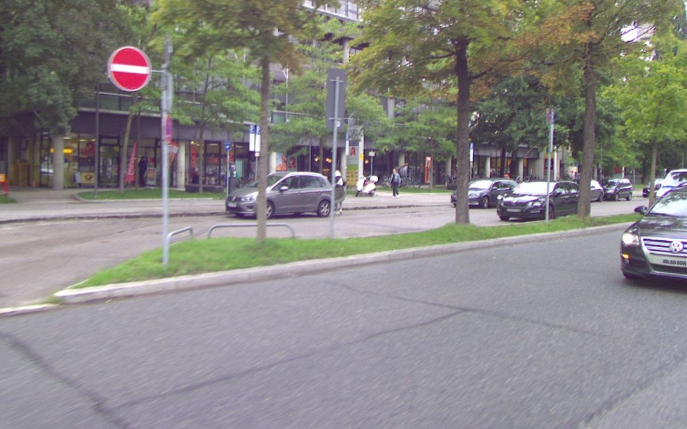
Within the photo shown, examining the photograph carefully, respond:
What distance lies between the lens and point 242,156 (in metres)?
42.9

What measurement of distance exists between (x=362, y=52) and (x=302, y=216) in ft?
26.2

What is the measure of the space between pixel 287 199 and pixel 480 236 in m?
7.92

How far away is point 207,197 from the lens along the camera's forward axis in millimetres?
25674

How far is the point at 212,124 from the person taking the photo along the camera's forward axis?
30.8 metres

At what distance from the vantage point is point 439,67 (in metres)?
14.7

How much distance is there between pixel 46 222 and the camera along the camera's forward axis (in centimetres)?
1547

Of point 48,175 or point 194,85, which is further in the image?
point 48,175

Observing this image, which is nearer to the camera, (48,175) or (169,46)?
(169,46)

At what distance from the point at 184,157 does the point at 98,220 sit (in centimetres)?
1912

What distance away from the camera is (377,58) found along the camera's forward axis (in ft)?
46.1

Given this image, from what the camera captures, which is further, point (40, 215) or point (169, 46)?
point (40, 215)

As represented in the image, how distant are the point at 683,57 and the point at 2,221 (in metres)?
24.5

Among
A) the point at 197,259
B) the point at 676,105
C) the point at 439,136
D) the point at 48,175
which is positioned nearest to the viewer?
the point at 197,259

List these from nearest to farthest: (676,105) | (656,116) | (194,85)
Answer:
(676,105)
(656,116)
(194,85)

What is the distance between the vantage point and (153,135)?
33.3 meters

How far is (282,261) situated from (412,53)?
23.6ft

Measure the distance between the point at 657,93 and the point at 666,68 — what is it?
36.1 inches

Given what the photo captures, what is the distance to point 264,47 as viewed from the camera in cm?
927

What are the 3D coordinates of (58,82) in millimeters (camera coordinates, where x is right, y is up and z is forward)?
(-9035, 4016, 17205)

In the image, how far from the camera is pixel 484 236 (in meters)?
14.0

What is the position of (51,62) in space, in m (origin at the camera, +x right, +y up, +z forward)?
(-9.14, 4.56, 16.88)

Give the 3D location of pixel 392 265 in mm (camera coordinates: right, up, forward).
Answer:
(813, -838, 10276)
